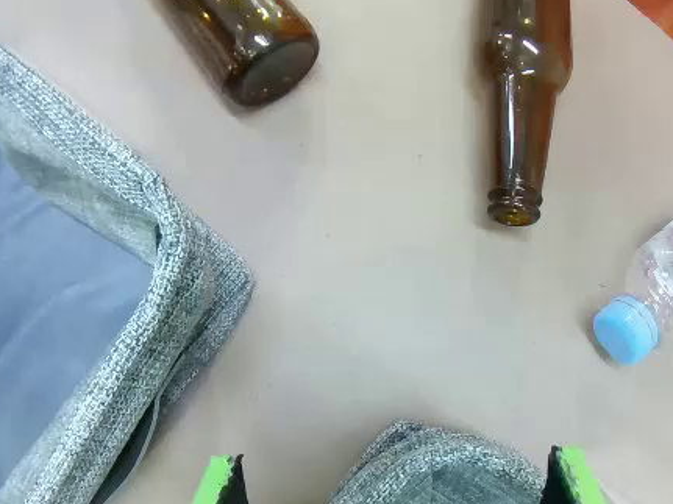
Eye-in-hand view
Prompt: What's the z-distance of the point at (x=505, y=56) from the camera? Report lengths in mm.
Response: About 263 mm from the camera.

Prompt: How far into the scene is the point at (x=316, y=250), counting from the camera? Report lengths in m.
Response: Estimated at 0.272 m.

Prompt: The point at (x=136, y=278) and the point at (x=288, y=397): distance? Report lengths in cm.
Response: About 9.2 cm, straight-line.

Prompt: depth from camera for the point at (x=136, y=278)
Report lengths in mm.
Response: I'd say 258 mm.

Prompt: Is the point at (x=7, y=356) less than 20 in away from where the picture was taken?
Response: Yep

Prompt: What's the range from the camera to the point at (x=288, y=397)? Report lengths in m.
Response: Its depth is about 0.255 m.

